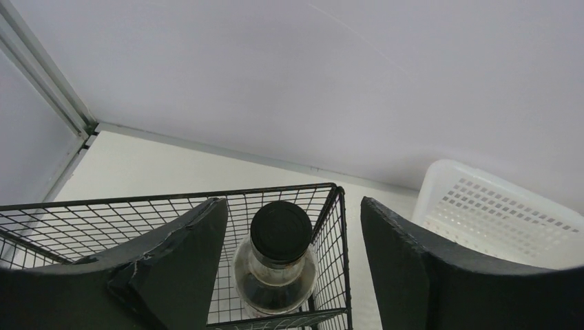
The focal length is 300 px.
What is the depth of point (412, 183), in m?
0.511
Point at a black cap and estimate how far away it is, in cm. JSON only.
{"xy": [280, 232], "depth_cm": 15.1}
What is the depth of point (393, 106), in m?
0.377
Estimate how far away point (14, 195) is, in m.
0.445
